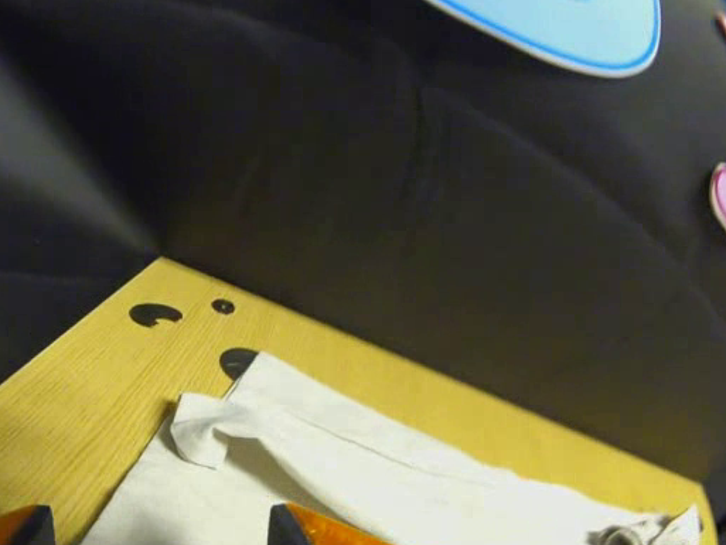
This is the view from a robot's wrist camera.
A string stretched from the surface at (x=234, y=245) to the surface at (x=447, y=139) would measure 23.2 cm.
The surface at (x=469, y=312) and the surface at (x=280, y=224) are 20.5 cm apart.
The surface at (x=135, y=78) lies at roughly 30.8 cm from the camera.
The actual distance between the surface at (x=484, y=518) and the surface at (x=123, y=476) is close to 25.7 cm.
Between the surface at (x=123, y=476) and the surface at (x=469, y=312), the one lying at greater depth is the surface at (x=469, y=312).
